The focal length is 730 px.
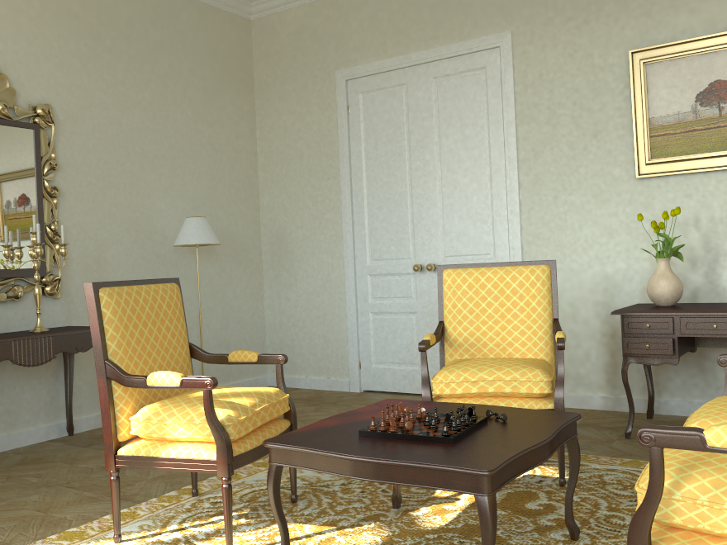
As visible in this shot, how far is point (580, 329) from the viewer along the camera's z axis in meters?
5.33

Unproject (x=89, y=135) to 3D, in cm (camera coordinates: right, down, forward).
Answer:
(-203, -102, 538)

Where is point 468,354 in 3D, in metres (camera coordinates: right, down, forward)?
(0.59, 0.46, 4.12)

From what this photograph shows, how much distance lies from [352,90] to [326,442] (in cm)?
436

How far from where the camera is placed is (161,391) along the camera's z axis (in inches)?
129

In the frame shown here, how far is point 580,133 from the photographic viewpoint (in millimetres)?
5280

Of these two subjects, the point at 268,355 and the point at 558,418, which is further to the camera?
the point at 268,355

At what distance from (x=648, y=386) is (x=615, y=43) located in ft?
7.76

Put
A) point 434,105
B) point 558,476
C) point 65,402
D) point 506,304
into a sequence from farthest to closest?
point 434,105, point 65,402, point 506,304, point 558,476

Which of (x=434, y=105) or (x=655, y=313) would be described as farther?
(x=434, y=105)

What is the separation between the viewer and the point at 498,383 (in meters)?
3.57

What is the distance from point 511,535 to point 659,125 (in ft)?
10.5

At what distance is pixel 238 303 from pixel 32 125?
7.95ft

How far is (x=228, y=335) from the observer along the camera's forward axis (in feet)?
21.5

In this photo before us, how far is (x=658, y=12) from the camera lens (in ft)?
16.3

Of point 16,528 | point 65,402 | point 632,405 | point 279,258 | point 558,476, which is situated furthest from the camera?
point 279,258

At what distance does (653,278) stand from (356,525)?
8.42ft

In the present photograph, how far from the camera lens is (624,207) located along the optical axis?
5.13 m

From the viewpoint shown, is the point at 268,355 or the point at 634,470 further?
the point at 634,470

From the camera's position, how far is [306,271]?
667 centimetres

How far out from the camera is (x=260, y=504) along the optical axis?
3432 mm

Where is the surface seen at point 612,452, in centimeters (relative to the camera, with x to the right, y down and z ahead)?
(138, 100, 412)

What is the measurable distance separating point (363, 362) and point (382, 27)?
2861 millimetres
